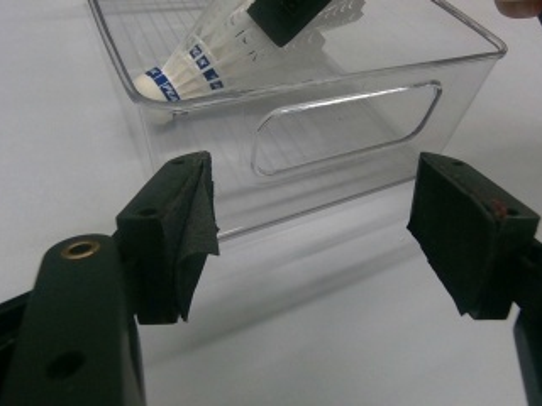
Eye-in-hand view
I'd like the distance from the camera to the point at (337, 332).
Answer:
Depth: 5.8 inches.
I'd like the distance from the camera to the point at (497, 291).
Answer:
Depth: 3.1 inches.
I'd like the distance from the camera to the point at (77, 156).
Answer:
Depth: 7.5 inches.
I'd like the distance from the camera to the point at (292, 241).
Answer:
Depth: 6.8 inches.
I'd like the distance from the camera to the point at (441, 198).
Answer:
Depth: 3.6 inches.
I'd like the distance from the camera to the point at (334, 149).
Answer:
Depth: 8.5 inches.
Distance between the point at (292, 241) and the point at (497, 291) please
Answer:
4.0 inches or so.
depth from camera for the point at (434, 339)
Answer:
Depth: 5.8 inches.
